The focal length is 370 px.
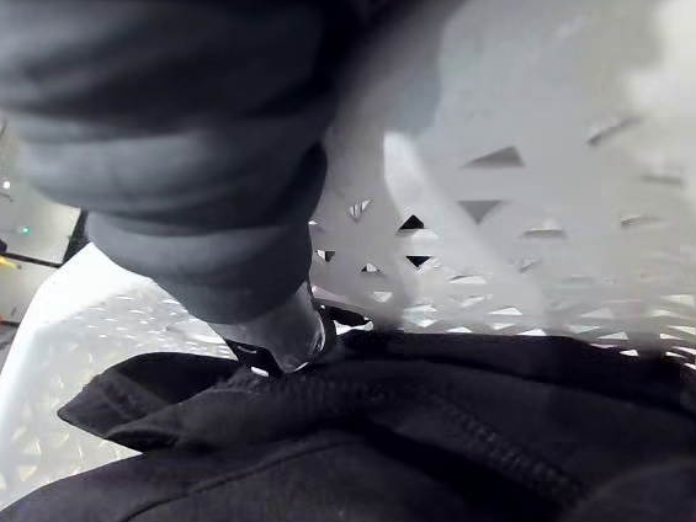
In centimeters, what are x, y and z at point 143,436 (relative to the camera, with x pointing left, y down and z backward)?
(5.9, 5.1, -10.7)

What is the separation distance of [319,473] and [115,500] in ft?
0.16

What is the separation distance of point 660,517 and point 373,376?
61mm

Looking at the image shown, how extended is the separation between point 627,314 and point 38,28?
11.2cm

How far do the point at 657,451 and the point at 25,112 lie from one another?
11.9cm

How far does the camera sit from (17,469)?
0.16 metres

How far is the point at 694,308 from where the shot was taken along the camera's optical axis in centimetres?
7.8

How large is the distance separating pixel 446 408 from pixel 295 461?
3.6cm

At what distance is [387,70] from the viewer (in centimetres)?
4.9

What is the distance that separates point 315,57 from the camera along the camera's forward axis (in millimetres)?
47

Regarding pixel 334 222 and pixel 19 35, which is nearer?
pixel 19 35

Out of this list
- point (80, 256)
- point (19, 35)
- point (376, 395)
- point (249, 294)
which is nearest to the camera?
point (19, 35)

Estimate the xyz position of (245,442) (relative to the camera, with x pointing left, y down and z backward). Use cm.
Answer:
(2.4, 4.3, -8.8)

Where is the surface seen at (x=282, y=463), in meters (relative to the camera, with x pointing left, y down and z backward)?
(0.014, 0.044, -0.080)

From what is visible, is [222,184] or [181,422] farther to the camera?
[181,422]

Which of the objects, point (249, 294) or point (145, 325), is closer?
point (249, 294)

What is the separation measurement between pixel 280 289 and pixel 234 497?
4.8 centimetres

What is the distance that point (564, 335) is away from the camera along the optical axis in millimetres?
95

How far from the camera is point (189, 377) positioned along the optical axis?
0.540ft

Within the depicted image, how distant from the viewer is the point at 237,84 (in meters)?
0.04

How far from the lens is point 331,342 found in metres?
0.10

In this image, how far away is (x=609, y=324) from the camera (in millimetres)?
88

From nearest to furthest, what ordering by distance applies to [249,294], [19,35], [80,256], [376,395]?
1. [19,35]
2. [249,294]
3. [376,395]
4. [80,256]
